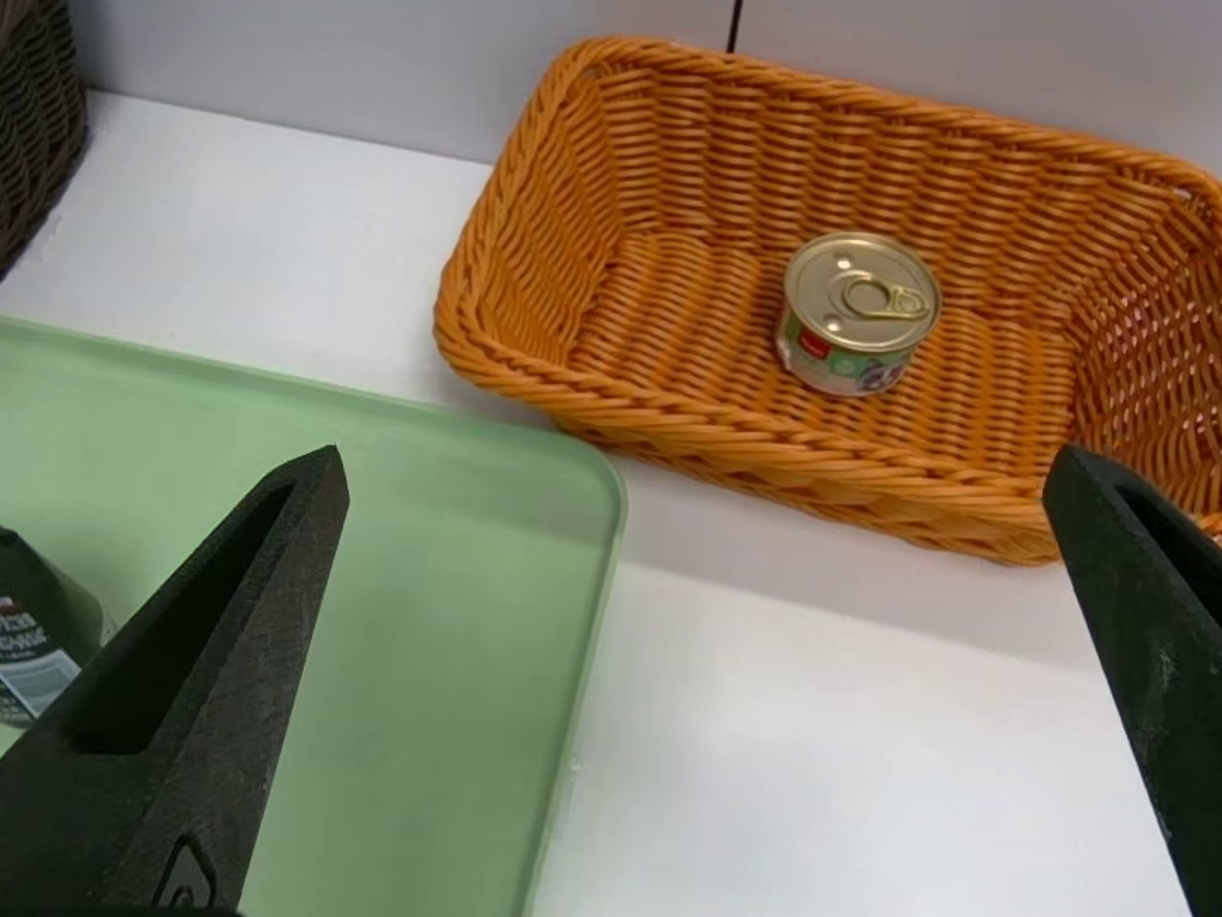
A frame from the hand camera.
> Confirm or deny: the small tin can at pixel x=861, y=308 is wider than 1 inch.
yes
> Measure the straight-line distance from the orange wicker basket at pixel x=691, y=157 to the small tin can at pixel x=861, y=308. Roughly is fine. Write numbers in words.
four inches
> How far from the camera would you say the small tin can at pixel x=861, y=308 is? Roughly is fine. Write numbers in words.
fifteen inches
